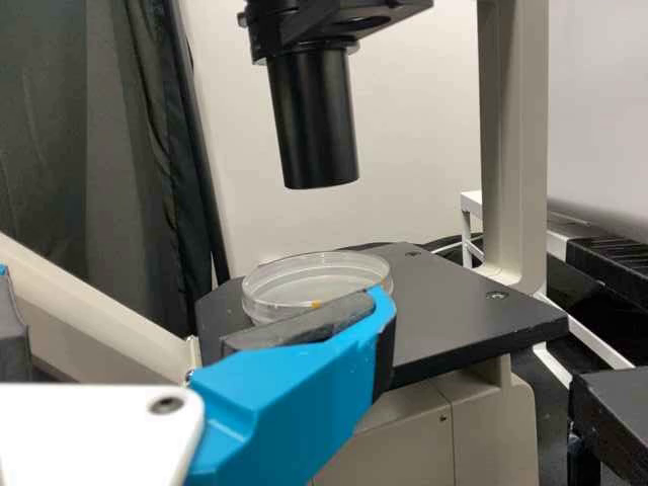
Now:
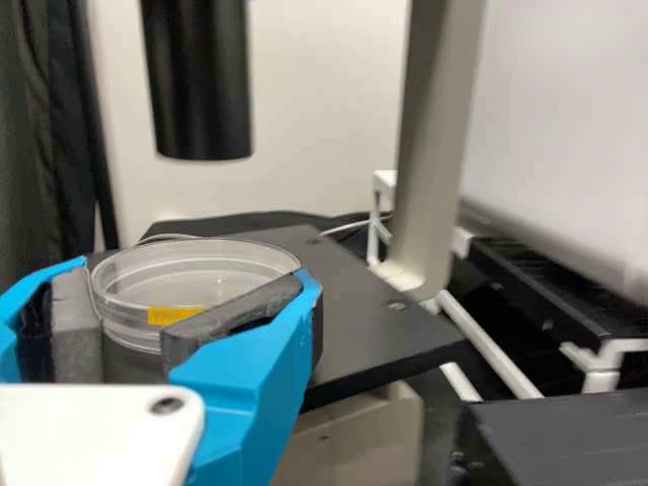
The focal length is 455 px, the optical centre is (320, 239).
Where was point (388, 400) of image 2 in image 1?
[499, 387]
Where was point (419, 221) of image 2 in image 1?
[510, 221]
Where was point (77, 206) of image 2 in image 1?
[196, 257]
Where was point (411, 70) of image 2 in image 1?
[485, 90]
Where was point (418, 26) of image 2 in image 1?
[487, 52]
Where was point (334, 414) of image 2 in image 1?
[449, 398]
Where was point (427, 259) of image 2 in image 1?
[522, 255]
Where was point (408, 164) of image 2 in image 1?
[493, 171]
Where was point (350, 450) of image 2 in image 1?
[468, 432]
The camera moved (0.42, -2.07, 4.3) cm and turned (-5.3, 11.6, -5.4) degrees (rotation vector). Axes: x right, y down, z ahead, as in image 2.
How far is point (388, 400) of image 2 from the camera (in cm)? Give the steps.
Same point in image 1: (499, 387)
Lens distortion: small
With the camera's turn undone = (499, 387) rotated by (5.3, -11.6, 5.4) degrees = (385, 346)
Parallax in y = 346 - 400 = -54 px
Pixels from centre = 346 - 239 = 107 px
Depth = (focal length · move down - pixels from centre · move ahead) / parallax = (455 · (-2.07) - 107 · 4.3) / (-54) = (-941.85 - 460.1) / (-54) = -1401.95 / (-54) = 26.0 cm
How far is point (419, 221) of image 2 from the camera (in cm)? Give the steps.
Same point in image 1: (510, 221)
Lens distortion: small
With the camera's turn undone = (510, 221) rotated by (5.3, -11.6, 5.4) degrees = (413, 194)
Parallax in y = 194 - 221 = -27 px
Pixels from centre = 194 - 239 = -45 px
Depth = (focal length · move down - pixels from centre · move ahead) / parallax = (455 · (-2.07) - (-45) · 4.3) / (-27) = (-941.85 - (-193.5)) / (-27) = -748.35 / (-27) = 27.7 cm
